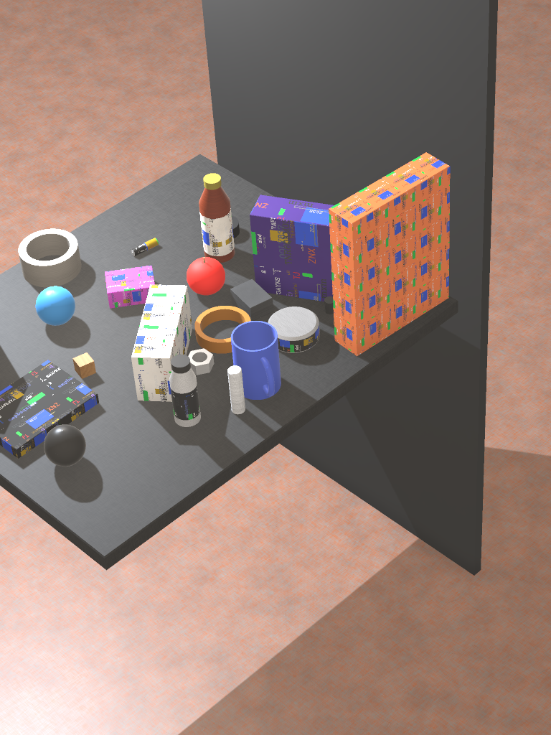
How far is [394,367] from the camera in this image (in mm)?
3322

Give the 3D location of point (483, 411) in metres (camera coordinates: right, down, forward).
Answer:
(0.377, 0.080, 3.208)

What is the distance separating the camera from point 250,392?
282.0 cm

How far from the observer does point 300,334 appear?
2.885m

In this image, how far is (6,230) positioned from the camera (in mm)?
4420

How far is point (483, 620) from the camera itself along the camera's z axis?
11.195ft

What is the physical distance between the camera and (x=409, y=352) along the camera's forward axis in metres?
3.261

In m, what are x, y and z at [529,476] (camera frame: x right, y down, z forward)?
(0.532, 0.227, 3.689)

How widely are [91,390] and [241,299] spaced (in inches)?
12.22

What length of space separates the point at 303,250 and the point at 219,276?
0.159 meters

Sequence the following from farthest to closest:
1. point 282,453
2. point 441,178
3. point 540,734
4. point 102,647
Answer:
point 282,453 > point 102,647 > point 540,734 > point 441,178

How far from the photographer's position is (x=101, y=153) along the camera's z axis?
464.2 cm

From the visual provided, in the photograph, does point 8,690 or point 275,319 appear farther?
point 8,690

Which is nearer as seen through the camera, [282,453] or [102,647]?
[102,647]

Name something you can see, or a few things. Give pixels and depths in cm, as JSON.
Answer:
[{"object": "nut", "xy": [199, 357], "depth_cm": 289.9}, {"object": "cube", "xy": [84, 365], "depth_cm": 287.5}]

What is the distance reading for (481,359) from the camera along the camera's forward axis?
311.5cm

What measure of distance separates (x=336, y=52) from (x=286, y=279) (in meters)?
0.389

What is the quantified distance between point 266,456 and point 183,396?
1.048m
